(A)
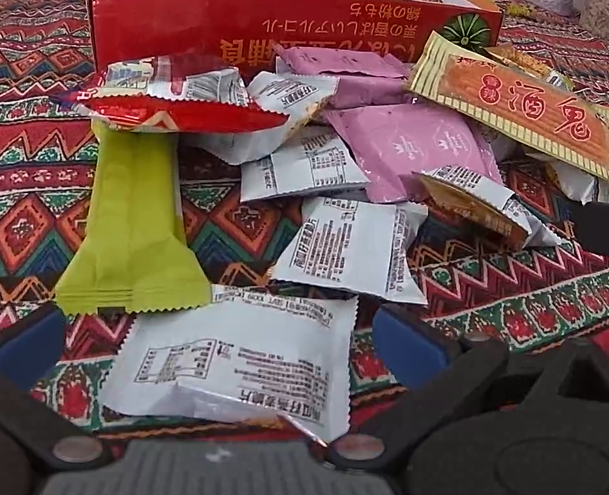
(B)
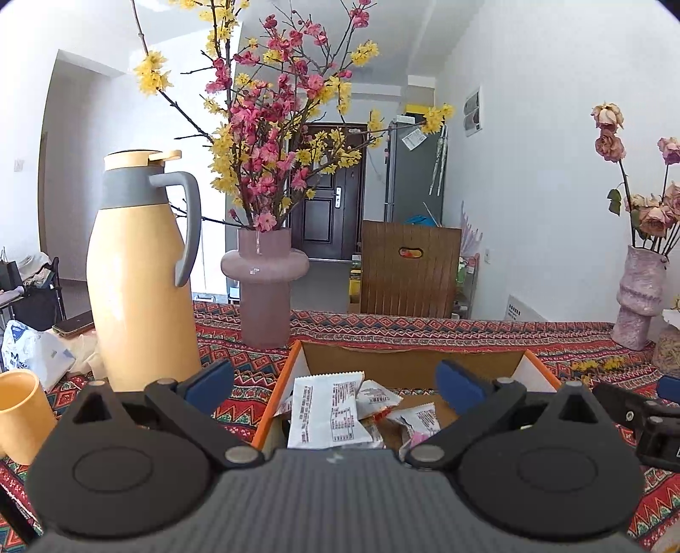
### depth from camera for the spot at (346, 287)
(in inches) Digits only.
140.9

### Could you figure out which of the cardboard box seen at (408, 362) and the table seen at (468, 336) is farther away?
table

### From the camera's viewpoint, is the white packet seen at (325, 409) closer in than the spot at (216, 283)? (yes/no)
yes

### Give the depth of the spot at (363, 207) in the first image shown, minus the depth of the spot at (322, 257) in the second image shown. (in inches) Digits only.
-183.7

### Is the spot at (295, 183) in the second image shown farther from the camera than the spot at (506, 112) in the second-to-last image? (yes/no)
yes

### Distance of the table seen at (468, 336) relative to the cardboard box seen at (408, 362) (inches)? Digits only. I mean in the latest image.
10.4

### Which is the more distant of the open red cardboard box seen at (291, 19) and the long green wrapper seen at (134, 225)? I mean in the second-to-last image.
open red cardboard box

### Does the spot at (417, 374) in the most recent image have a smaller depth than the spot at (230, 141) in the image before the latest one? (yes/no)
no

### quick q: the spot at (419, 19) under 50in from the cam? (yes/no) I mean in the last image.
no

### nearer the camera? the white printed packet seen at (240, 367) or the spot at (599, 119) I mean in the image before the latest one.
white printed packet seen at (240, 367)

